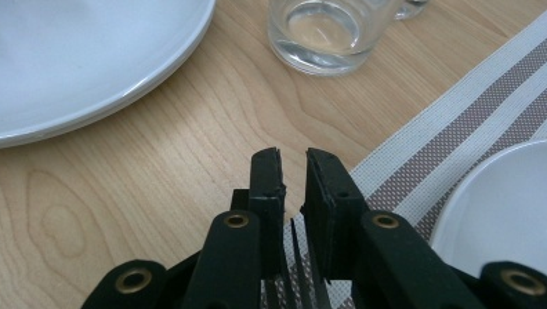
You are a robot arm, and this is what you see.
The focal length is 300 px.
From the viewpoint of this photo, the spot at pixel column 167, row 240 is 0.12 m away.
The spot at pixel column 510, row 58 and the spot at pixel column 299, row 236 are 0.19 m apart.
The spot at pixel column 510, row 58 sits 0.20 m from the camera.
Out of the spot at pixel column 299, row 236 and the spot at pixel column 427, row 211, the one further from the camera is the spot at pixel column 427, row 211.
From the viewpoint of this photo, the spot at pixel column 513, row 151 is 0.14 m away.
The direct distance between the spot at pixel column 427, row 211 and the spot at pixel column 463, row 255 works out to 0.02 m.
